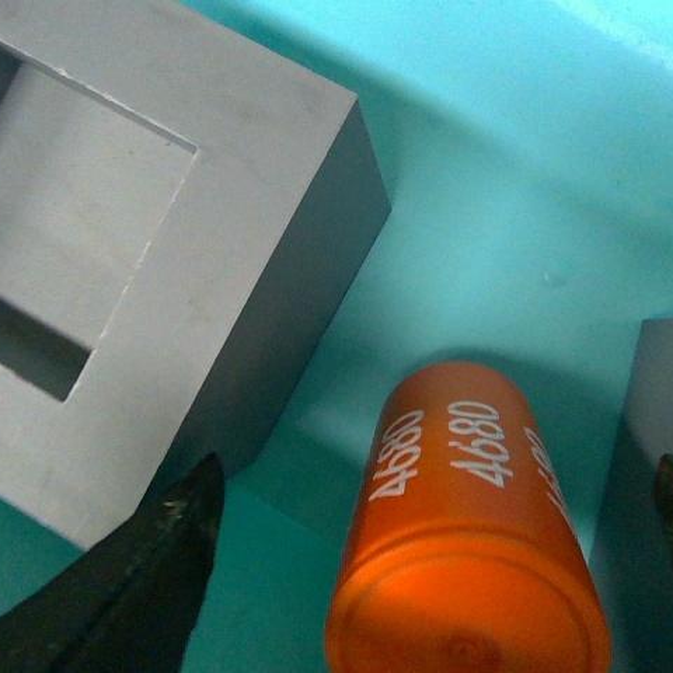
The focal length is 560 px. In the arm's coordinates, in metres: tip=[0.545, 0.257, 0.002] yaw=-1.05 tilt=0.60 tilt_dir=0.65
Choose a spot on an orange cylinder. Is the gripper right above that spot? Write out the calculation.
Orange cylinder: pixel (473, 539)
Going straight down, the gripper lands at: (425, 468)
Error right in the image ≈ 0.007 m
Error up in the image ≈ -0.006 m
Image right, in the arm's axes = (cos(yaw), sin(yaw)) = (cos(-1.05), sin(-1.05)) = (0.498, -0.867)
Image up, in the arm's axes = (-sin(yaw), cos(yaw)) = (0.867, 0.498)
Move = error right * image right + error up * image up = 0.007 * (0.498, -0.867) + (-0.006) * (0.867, 0.498) = (-0.002, -0.009) m
Goal = tip + move = (0.545, 0.257) + (-0.002, -0.009) = (0.543, 0.248) m
Distance to move = sqrt((-0.002)^2 + (-0.009)^2) = 0.009 m
Lined up (within 0.02 m)? 0.009 < 0.02, so yes
